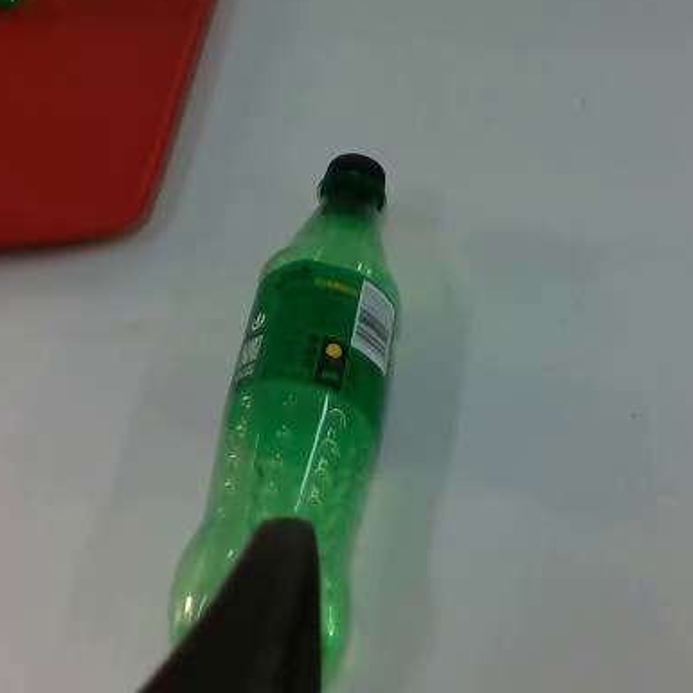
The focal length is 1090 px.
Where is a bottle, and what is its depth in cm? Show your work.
Location: (306, 395)
Edges: (230, 393), (381, 426)
Size in the image = √((381 - 230)² + (426 - 393)²) = 155 px
Actual size ≈ 5.9 cm
Depth = focal length · actual size / size in the image = 1090 · 5.9 / 155 = 41.5 cm
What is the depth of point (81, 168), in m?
0.566
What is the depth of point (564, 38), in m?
0.622
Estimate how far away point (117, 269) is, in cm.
52.5
